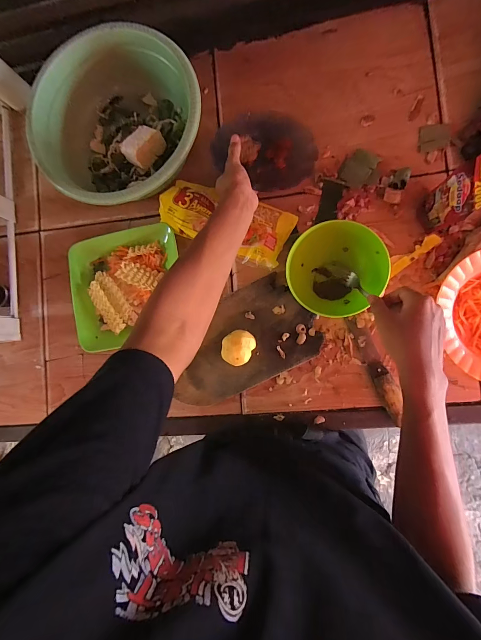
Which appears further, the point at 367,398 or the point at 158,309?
the point at 367,398

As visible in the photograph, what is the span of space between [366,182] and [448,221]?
151 millimetres

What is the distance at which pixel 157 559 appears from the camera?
0.199m

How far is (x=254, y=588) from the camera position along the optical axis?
188 millimetres

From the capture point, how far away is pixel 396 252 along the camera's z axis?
530 millimetres

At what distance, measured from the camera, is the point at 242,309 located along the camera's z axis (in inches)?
21.65

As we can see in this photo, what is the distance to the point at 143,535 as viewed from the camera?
0.187m

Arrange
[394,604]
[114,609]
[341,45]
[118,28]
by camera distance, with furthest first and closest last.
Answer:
[341,45], [118,28], [394,604], [114,609]

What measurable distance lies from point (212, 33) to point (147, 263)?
19.34 inches

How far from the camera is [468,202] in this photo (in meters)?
0.440

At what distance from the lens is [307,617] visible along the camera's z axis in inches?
7.02

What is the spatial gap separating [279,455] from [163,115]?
0.647 meters

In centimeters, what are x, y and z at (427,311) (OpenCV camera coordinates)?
(22.1, -1.0, 35.5)

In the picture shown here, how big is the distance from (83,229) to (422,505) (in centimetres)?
71.9

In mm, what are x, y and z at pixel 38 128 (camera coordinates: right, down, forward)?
(-356, -338, 529)

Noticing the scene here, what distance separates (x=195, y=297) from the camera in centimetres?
32.7

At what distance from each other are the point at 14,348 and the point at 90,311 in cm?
20.5

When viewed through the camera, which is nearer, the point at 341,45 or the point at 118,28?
the point at 118,28

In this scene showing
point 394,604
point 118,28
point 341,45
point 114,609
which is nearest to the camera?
point 114,609

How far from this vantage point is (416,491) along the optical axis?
0.338 metres

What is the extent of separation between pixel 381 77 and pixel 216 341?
57.2cm

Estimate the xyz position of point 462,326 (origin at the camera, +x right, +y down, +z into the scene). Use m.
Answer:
(0.362, 0.011, 0.490)

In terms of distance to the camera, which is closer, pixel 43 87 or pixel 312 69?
pixel 43 87
